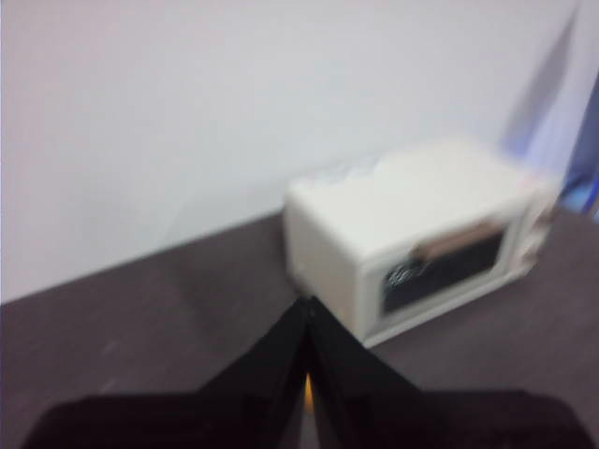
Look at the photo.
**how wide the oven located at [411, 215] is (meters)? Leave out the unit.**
0.278

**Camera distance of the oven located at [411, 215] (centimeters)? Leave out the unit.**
57.3

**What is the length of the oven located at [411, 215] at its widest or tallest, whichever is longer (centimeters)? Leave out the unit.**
41.5

